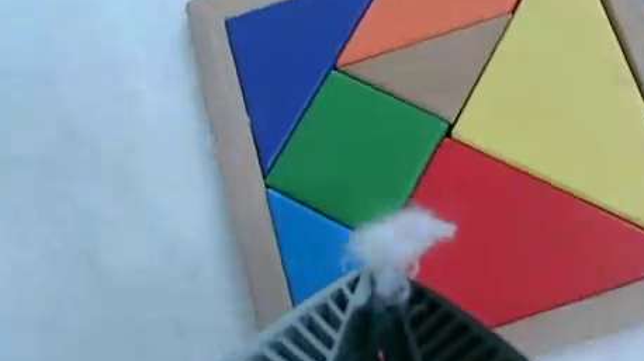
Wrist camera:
**Question:** Would a 1 cm slot accommodate the green square widthwise?
**Answer:** no

**Question:** Estimate, in the real 3D scene, the distance from the square wooden tray @ (210, 90) to the dark blue triangle @ (286, 48). Reply in plain English.
**Answer:** The actual distance between the square wooden tray and the dark blue triangle @ (286, 48) is close to 2.4 cm.

**Question:** how far away is the red triangle @ (537, 240) from the camera in this shot
Reply in plain English.
**Answer:** Looking through the camera, the red triangle @ (537, 240) is about 15.6 cm away.

